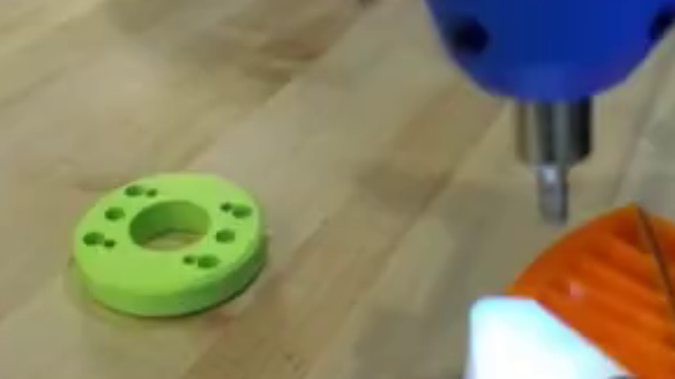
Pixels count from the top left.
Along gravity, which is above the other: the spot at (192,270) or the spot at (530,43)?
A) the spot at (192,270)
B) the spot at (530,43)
B)
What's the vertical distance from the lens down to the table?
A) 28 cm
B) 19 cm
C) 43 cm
A)
